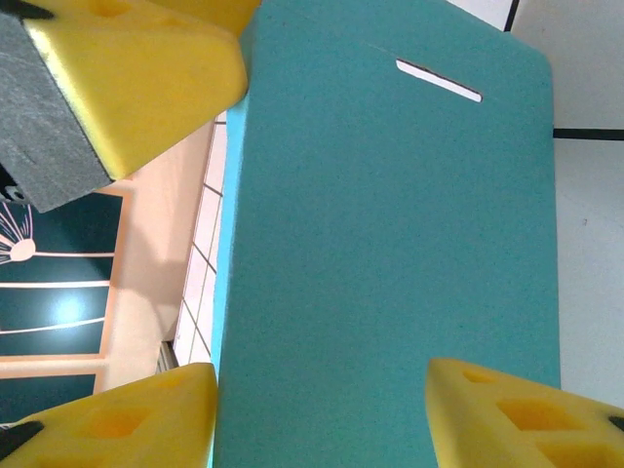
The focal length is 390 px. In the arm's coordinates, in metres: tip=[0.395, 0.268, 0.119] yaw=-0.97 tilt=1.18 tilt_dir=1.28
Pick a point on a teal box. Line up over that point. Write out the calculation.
Teal box: at (388, 244)
Where the gripper would land: (320, 380)
Offset right in the image ≈ 0.005 m
Offset up in the image ≈ 0.037 m
Image right, in the arm's axes = (cos(yaw), sin(yaw)) = (cos(-0.97), sin(-0.97)) = (0.565, -0.825)
Image up, in the arm's axes = (-sin(yaw), cos(yaw)) = (0.825, 0.565)
Move = offset right × image right + offset up × image up = 0.005 × (0.565, -0.825) + 0.037 × (0.825, 0.565) = (0.033, 0.017) m
Goal = tip + move = (0.395, 0.268) + (0.033, 0.017) = (0.428, 0.285) m
Length of the move = √(0.033² + 0.017²) = 0.037 m
Lined up already (within 0.02 m)? 0.037 ≥ 0.02, so no
